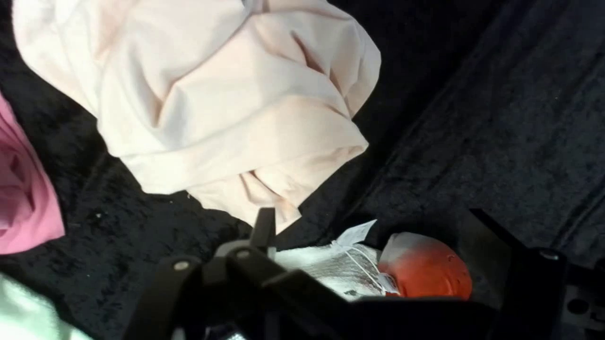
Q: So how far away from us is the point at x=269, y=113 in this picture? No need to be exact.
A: ~258 mm.
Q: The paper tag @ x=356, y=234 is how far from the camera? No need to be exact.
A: ~353 mm.
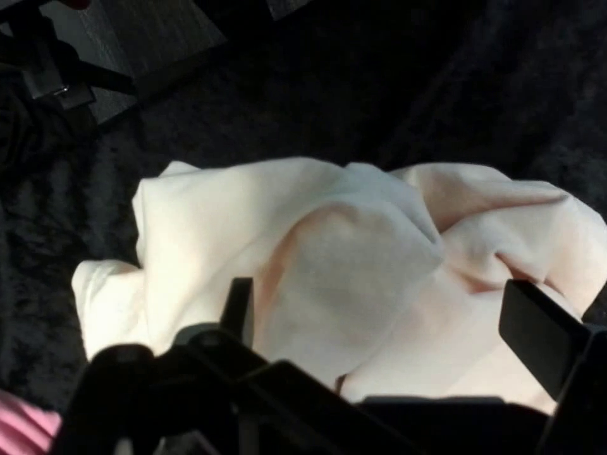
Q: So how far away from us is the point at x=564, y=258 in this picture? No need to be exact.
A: ~223 mm.
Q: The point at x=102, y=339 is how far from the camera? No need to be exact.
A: ~233 mm.
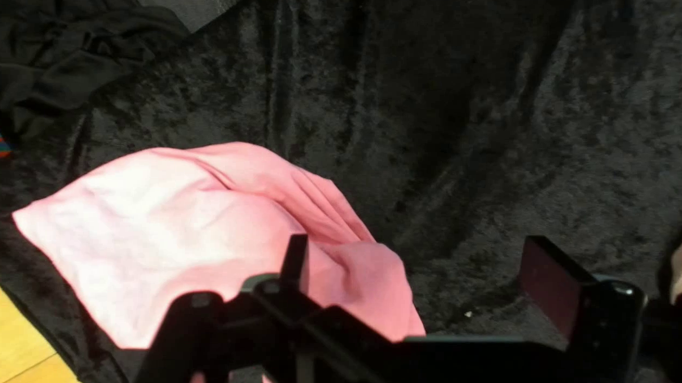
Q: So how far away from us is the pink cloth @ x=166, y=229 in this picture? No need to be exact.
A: ~244 mm.
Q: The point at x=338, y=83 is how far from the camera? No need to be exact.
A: ~265 mm.
